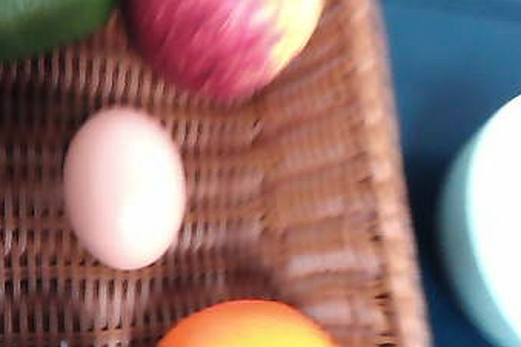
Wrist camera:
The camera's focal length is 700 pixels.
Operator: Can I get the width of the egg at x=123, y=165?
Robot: ~1.7 in.
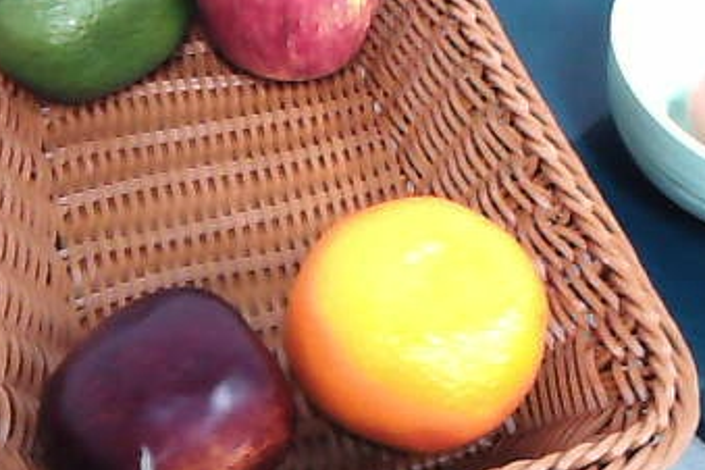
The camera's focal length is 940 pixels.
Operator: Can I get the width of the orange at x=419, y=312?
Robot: ~2.9 in.
